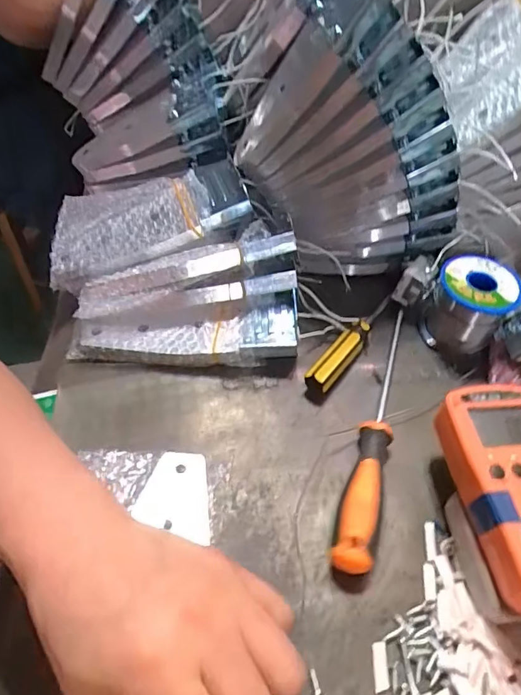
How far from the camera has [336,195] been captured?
15.78 inches

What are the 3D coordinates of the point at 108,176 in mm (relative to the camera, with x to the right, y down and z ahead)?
(-151, -170, 475)

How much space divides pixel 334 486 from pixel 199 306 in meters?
0.173

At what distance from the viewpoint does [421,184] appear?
393 mm

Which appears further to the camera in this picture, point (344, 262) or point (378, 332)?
point (344, 262)

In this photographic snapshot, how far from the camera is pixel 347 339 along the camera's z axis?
0.398 meters

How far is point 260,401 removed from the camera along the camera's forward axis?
0.377 metres

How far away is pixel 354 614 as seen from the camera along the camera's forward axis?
28.7cm

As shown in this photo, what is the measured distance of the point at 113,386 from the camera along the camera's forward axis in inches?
14.98

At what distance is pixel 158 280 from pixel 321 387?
0.504 feet

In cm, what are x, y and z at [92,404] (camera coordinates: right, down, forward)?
(-12.7, 4.3, 36.5)

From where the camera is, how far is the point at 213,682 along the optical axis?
0.169 metres

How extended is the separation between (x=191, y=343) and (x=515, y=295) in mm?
261

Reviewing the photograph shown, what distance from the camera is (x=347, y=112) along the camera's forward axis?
13.47 inches

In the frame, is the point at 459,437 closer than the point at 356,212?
Yes

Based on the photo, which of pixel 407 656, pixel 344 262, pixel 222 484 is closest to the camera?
pixel 407 656

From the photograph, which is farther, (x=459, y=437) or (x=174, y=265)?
(x=174, y=265)

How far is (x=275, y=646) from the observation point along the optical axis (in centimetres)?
18.9

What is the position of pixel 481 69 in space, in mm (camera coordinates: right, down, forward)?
(189, -239, 403)

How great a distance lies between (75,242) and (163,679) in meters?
0.343

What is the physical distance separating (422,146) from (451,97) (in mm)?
97

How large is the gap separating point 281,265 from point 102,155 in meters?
0.229

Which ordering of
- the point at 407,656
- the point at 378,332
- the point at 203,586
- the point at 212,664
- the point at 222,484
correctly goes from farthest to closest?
the point at 378,332
the point at 222,484
the point at 407,656
the point at 203,586
the point at 212,664
